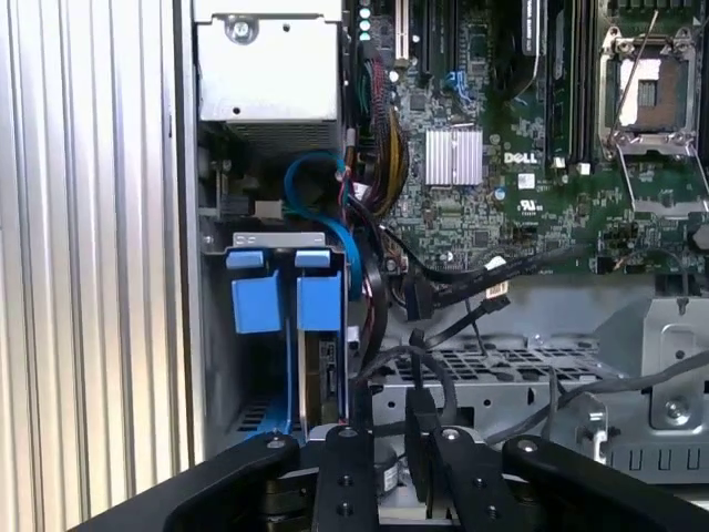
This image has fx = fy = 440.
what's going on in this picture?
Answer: a black gripper is reaching over the inside of an open dell computer, with a green circuit board, lots of cables and blue plastic drive holders, next to a ridged metallic surface on the left.
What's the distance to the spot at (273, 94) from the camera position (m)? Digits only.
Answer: 0.195
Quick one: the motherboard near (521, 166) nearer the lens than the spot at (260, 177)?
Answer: no
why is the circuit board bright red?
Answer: it isn't red, the circuit board is green.
